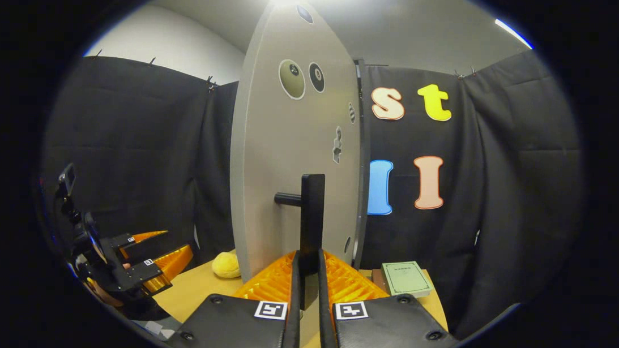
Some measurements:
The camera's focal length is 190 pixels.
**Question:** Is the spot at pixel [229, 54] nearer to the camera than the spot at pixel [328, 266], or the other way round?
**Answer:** The spot at pixel [328, 266]

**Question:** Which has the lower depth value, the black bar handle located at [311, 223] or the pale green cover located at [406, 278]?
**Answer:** The black bar handle

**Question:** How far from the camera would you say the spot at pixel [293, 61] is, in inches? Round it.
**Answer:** 6 inches

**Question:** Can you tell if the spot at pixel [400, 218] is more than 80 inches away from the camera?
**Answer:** No

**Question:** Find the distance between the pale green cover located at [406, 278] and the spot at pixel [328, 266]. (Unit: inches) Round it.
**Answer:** 26 inches

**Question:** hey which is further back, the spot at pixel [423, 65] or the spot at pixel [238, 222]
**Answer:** The spot at pixel [423, 65]

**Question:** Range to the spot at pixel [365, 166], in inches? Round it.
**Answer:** 16 inches

